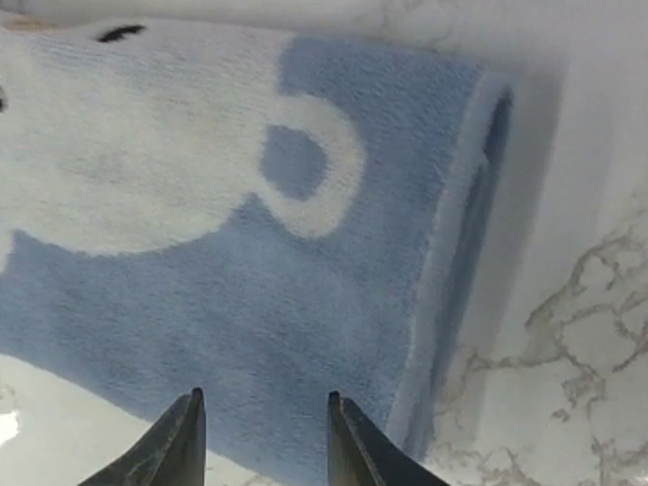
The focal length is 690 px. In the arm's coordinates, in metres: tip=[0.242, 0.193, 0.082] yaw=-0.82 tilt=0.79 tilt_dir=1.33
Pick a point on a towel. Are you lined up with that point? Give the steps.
Towel: pixel (148, 208)
Where the gripper would land, going straight down: (339, 364)
Error right in the picture ~ -0.062 m
Error up in the picture ~ 0.039 m
Picture right, in the arm's axes = (cos(yaw), sin(yaw)) = (cos(-0.82), sin(-0.82)) = (0.682, -0.731)
Picture up, in the arm's axes = (-sin(yaw), cos(yaw)) = (0.731, 0.682)
Move = error right * picture right + error up * picture up = -0.062 * (0.682, -0.731) + 0.039 * (0.731, 0.682) = (-0.014, 0.072) m
Target = tip + move = (0.242, 0.193) + (-0.014, 0.072) = (0.228, 0.265) m
Distance to move = sqrt((-0.014)**2 + 0.072**2) = 0.073 m
Lined up (within 0.02 m)? 0.073 >= 0.02, so no
